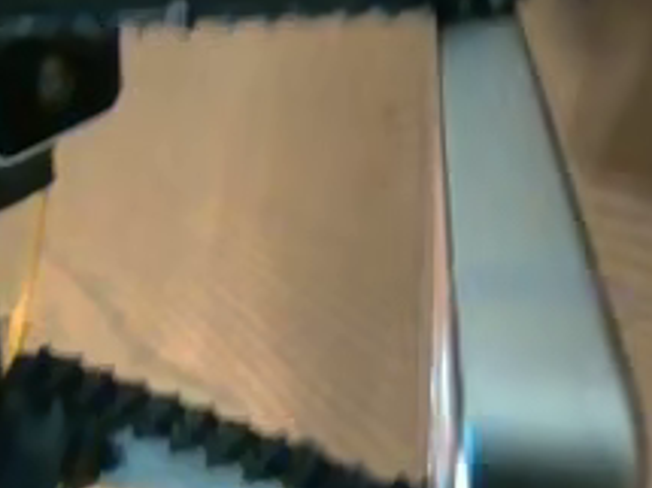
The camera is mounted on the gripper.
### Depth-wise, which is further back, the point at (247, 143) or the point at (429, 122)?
the point at (247, 143)

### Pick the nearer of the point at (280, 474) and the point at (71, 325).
the point at (280, 474)

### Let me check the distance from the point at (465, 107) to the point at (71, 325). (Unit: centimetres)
58.1 cm

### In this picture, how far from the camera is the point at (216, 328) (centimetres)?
41.2 cm

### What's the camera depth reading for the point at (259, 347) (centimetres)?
37.2 cm

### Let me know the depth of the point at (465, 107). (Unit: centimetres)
7.9 cm

